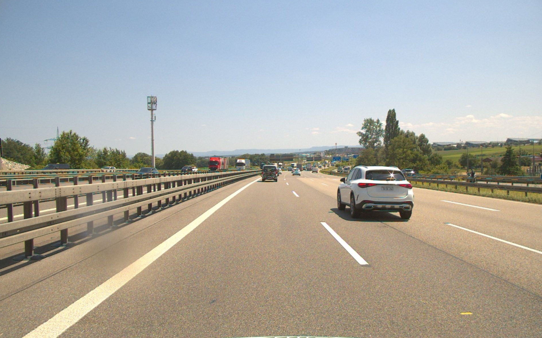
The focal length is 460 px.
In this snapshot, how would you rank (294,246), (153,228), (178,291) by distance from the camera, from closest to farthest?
1. (178,291)
2. (294,246)
3. (153,228)

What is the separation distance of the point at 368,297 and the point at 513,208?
1627 centimetres

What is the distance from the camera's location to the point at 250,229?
11671 mm

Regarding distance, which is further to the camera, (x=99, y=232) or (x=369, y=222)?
(x=369, y=222)

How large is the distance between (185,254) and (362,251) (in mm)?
3295

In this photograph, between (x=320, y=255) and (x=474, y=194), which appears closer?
(x=320, y=255)

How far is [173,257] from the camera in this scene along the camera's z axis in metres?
8.01

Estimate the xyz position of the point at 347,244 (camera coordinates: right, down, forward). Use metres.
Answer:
(1.58, 1.49, 9.43)

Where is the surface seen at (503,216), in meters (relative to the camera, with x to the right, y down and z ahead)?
(7.91, 1.56, 15.57)

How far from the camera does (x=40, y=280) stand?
6.32 m

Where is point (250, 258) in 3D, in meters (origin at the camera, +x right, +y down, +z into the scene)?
(-0.34, 1.47, 7.93)

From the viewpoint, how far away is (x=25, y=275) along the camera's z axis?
21.9ft

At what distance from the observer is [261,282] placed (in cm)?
622

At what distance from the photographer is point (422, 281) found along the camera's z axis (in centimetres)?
641

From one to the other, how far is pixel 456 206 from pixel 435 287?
14.7m

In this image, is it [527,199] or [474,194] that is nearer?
[527,199]

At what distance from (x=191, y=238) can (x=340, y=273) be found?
173 inches

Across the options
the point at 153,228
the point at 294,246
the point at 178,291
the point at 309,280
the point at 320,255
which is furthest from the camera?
the point at 153,228

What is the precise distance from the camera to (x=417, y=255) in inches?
329

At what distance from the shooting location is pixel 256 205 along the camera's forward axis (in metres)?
19.1

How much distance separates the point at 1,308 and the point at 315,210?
12611 millimetres

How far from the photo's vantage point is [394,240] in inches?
399

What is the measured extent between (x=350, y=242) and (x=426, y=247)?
151cm
